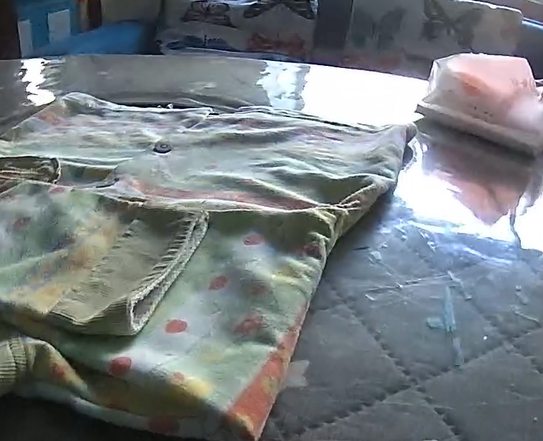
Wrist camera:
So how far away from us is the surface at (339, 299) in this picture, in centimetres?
22
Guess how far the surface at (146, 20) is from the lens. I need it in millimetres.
1991
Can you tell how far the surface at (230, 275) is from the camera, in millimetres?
218
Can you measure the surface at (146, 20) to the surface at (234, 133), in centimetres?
184
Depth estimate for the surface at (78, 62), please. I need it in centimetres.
69
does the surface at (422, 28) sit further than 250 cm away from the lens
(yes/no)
No
